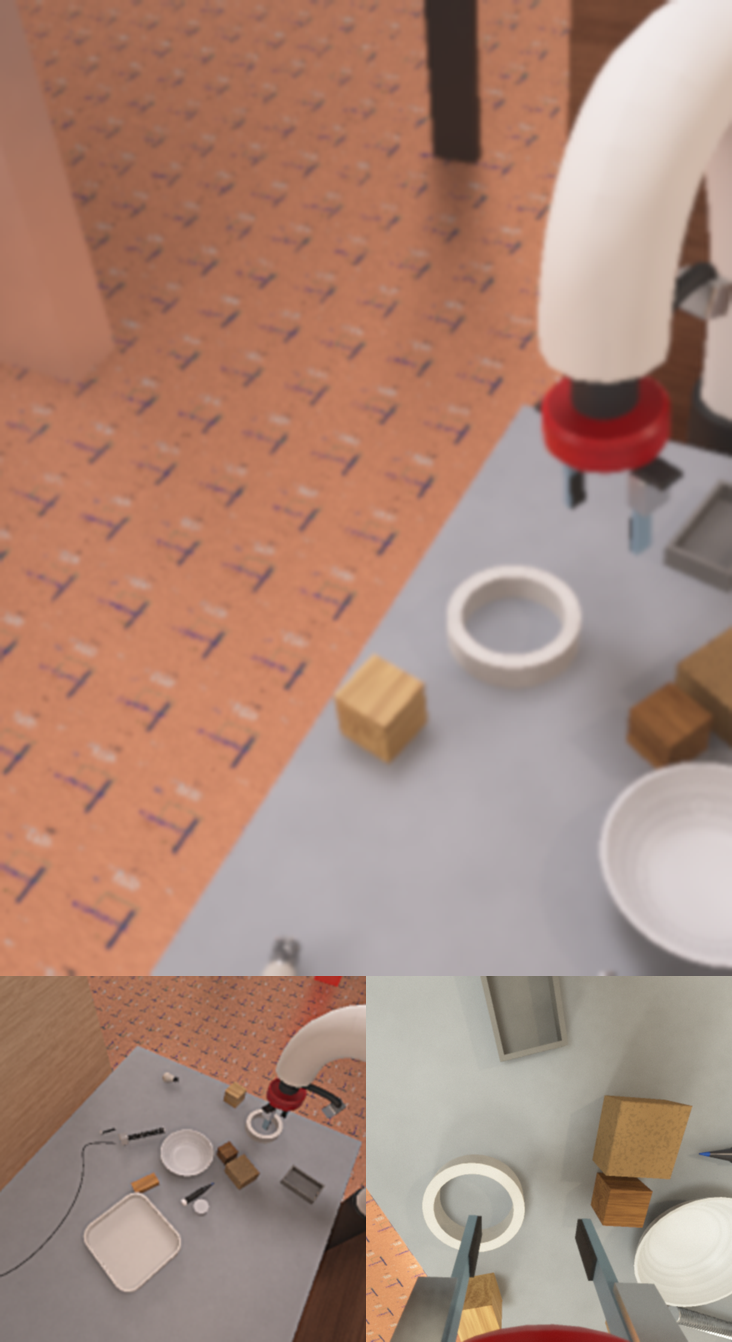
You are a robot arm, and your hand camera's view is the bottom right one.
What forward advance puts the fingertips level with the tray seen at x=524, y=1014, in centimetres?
about 12.0 centimetres
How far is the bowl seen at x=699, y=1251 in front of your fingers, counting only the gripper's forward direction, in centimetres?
about 11.5 centimetres
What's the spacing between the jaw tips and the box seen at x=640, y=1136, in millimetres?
about 127 millimetres
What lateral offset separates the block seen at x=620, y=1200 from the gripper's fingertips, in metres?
0.085 metres to the right
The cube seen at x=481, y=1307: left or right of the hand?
left
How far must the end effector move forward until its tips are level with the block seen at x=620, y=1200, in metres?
about 0.081 metres
